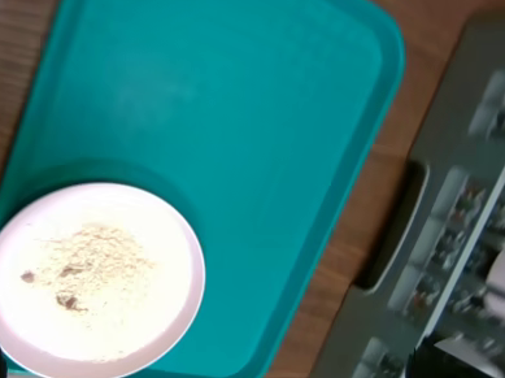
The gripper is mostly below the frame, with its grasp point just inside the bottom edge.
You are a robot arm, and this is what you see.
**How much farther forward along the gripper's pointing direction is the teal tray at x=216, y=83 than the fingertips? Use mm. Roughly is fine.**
Approximately 305 mm.

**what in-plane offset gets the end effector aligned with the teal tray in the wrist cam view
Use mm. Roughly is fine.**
Just 7 mm right and 12 mm up.

